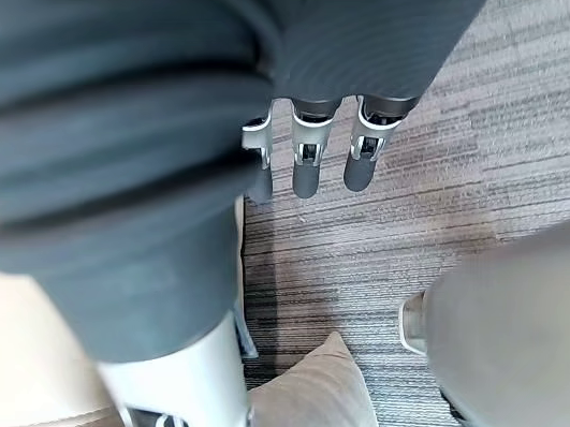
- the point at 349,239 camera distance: 507 mm
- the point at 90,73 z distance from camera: 41 mm
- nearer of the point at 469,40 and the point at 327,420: the point at 327,420
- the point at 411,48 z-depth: 78 mm
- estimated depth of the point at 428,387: 428 mm
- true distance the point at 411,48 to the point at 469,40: 527 mm
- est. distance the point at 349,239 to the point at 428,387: 222 mm
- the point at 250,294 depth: 562 mm
